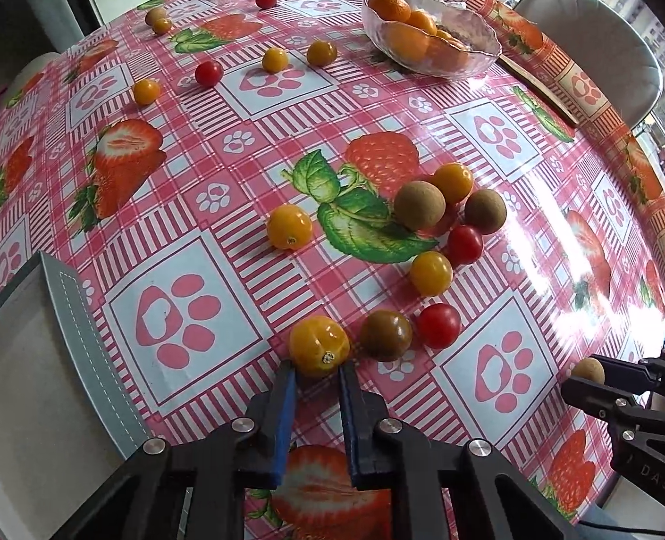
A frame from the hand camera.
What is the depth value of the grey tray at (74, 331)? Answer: Around 3.5 inches
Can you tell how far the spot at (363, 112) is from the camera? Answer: Around 6.8 inches
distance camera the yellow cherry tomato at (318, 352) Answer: Around 4.4 inches
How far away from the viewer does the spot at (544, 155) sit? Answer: Around 7.5 inches
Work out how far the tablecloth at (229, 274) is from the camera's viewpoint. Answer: Around 5.3 inches
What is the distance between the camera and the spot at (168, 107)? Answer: Around 6.4 inches
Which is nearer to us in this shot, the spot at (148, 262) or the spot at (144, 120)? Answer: The spot at (148, 262)
